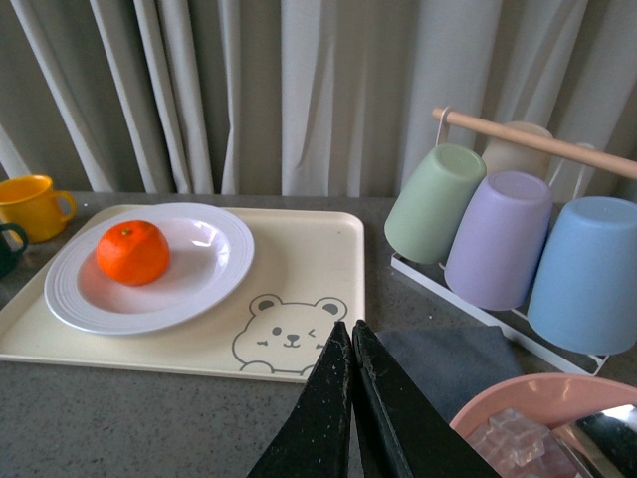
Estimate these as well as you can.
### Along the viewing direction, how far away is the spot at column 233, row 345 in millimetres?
382 millimeters

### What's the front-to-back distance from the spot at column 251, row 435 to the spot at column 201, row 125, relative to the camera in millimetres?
242 millimeters

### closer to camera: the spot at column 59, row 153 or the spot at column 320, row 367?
the spot at column 320, row 367

